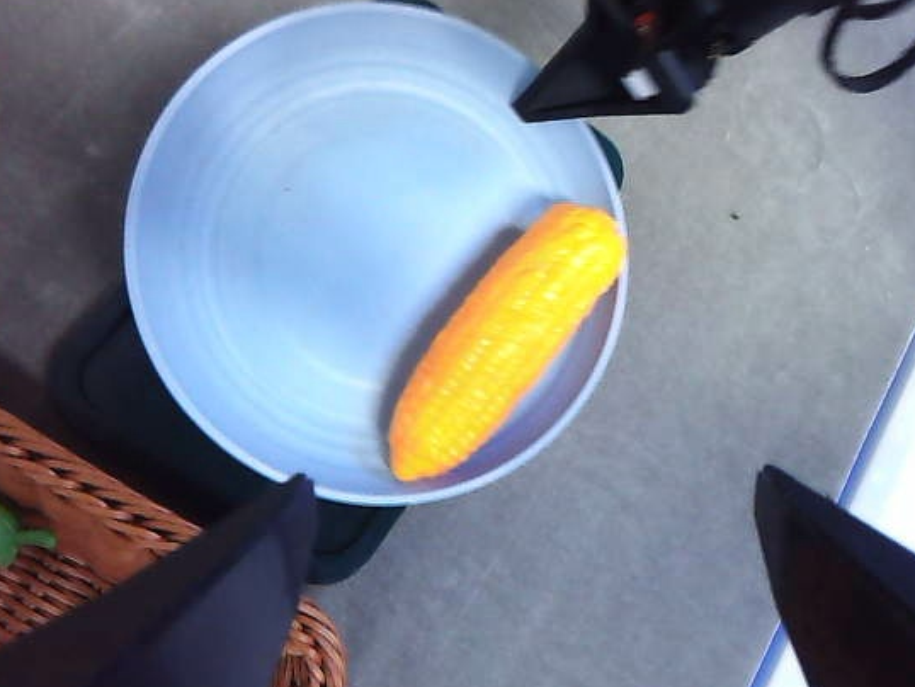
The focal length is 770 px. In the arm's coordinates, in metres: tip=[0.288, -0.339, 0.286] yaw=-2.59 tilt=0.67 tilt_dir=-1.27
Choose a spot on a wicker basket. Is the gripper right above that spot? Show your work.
Wicker basket: at (50, 579)
Spot straight below the gripper: (439, 522)
Offset right in the image ≈ -0.159 m
Offset up in the image ≈ -0.022 m
Image right, in the arm's axes = (cos(yaw), sin(yaw)) = (cos(-2.59), sin(-2.59)) = (-0.852, -0.524)
Image up, in the arm's axes = (-sin(yaw), cos(yaw)) = (0.524, -0.852)
Move = offset right × image right + offset up × image up = -0.159 × (-0.852, -0.524) + (-0.022) × (0.524, -0.852) = (0.124, 0.102) m
Target = tip + move = (0.288, -0.339) + (0.124, 0.102) = (0.412, -0.237) m
Length of the move = √(0.124² + 0.102²) = 0.161 m
Lined up (within 0.02 m)? 0.161 ≥ 0.02, so no
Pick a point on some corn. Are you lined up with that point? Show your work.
Corn: at (505, 335)
Spot straight below the gripper: (439, 522)
Offset right in the image ≈ 0.024 m
Offset up in the image ≈ 0.078 m
Image right, in the arm's axes = (cos(yaw), sin(yaw)) = (cos(-2.59), sin(-2.59)) = (-0.852, -0.524)
Image up, in the arm's axes = (-sin(yaw), cos(yaw)) = (0.524, -0.852)
Move = offset right × image right + offset up × image up = 0.024 × (-0.852, -0.524) + 0.078 × (0.524, -0.852) = (0.020, -0.079) m
Target = tip + move = (0.288, -0.339) + (0.020, -0.079) = (0.308, -0.418) m
Length of the move = √(0.020² + (-0.079)²) = 0.081 m
Lined up (within 0.02 m)? 0.081 ≥ 0.02, so no
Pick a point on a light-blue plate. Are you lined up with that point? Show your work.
Light-blue plate: at (306, 221)
Spot straight below the gripper: (439, 522)
Offset right in the image ≈ -0.068 m
Offset up in the image ≈ 0.138 m
Image right, in the arm's axes = (cos(yaw), sin(yaw)) = (cos(-2.59), sin(-2.59)) = (-0.852, -0.524)
Image up, in the arm's axes = (-sin(yaw), cos(yaw)) = (0.524, -0.852)
Move = offset right × image right + offset up × image up = -0.068 × (-0.852, -0.524) + 0.138 × (0.524, -0.852) = (0.130, -0.082) m
Target = tip + move = (0.288, -0.339) + (0.130, -0.082) = (0.418, -0.421) m
Length of the move = √(0.130² + (-0.082)²) = 0.154 m
Lined up (within 0.02 m)? 0.154 ≥ 0.02, so no
